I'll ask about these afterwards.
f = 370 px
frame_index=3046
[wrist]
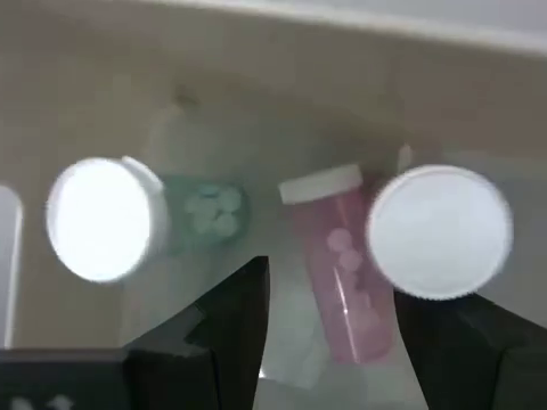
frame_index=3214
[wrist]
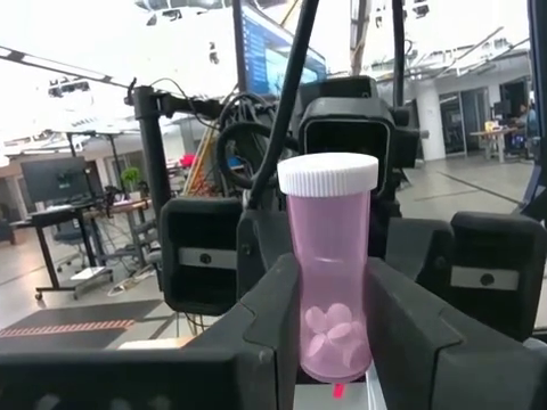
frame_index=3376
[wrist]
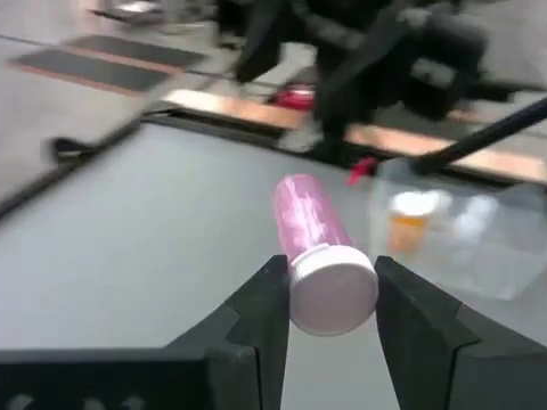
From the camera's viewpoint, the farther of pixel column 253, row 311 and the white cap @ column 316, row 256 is the white cap @ column 316, row 256.
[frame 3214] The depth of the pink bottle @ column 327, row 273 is 9.7 cm.
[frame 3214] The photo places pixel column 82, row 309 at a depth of 350.2 cm.
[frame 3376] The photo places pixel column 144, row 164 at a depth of 62.4 cm.
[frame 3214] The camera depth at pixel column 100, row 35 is 391.5 cm.
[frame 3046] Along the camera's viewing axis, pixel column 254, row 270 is 9.6 cm out.
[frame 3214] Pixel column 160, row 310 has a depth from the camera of 313.1 cm.
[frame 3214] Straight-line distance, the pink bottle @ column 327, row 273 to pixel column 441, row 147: 579.0 cm.
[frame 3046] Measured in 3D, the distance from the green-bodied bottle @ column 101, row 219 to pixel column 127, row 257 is 1.1 cm.
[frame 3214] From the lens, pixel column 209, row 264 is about 19.7 cm away.
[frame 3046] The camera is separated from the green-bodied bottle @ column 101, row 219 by 8.7 cm.
